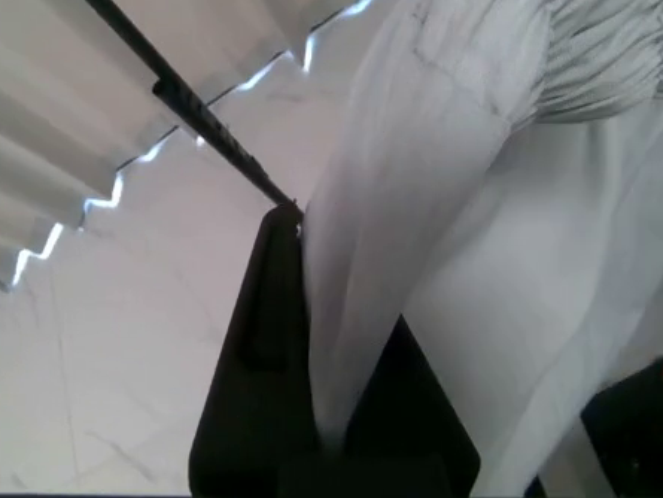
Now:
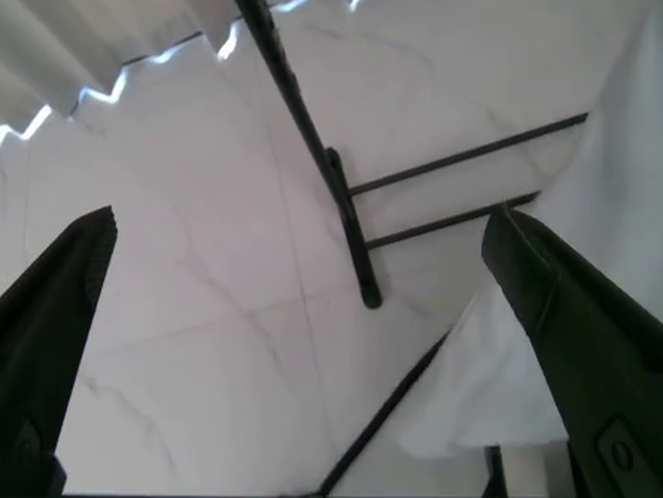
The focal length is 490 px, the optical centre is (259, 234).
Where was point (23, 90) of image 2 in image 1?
[31, 214]
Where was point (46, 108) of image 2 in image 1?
[57, 225]
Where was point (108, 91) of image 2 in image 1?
[108, 197]
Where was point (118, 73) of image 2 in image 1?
[114, 178]
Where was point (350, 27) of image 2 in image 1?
[309, 88]
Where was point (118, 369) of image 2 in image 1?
[170, 453]
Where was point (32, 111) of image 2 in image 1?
[45, 231]
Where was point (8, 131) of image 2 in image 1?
[28, 255]
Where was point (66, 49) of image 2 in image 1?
[63, 172]
